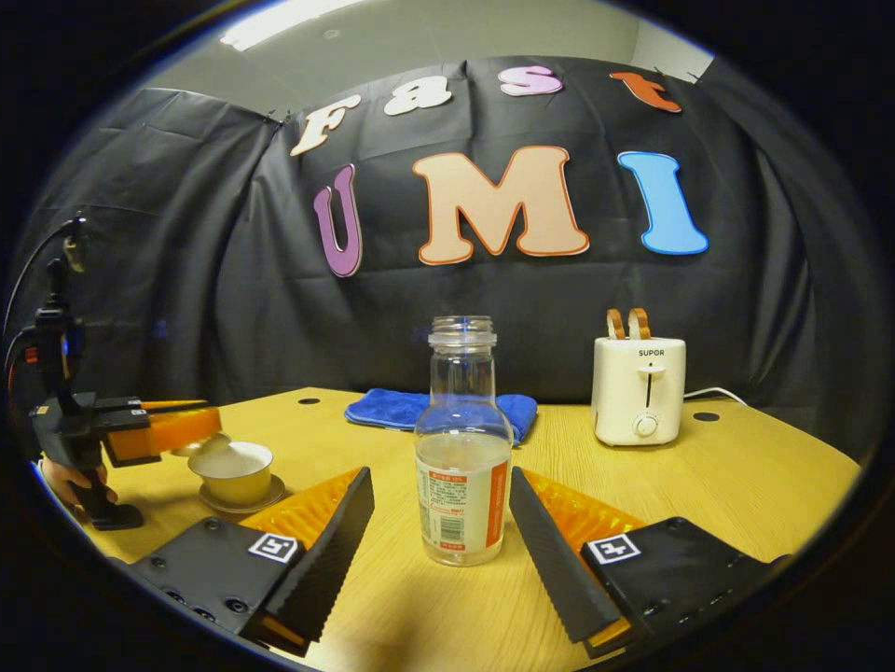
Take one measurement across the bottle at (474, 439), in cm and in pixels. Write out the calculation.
Actual size ≈ 5.2 cm
Opposite edges: (416, 442), (512, 438)
Apparent size = √((512 - 416)² + (442 - 438)²) = 96 px
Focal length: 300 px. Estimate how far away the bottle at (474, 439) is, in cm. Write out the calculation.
Depth = focal length × actual size / apparent size = 300 × 5.2 / 96 = 16.2 cm
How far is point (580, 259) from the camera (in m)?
0.532
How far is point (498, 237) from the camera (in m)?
0.586
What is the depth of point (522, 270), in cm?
57.8
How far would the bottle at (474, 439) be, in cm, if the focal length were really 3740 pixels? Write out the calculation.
Depth = focal length × actual size / apparent size = 3740 × 5.2 / 96 = 202.6 cm
